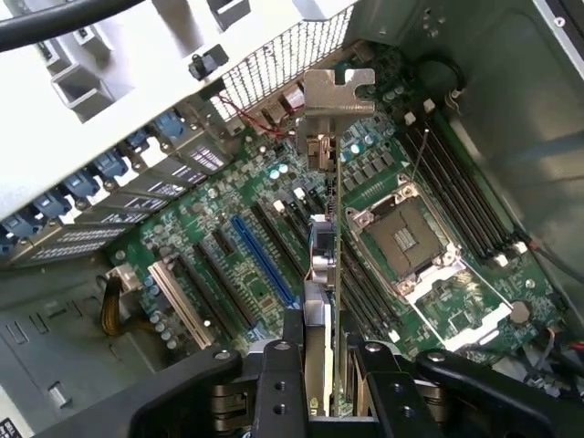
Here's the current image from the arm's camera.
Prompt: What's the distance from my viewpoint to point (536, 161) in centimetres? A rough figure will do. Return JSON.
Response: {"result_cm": 25}

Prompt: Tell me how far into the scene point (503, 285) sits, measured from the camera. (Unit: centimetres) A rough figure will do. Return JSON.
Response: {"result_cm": 32}

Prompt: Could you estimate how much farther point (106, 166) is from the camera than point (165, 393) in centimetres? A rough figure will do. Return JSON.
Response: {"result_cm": 12}

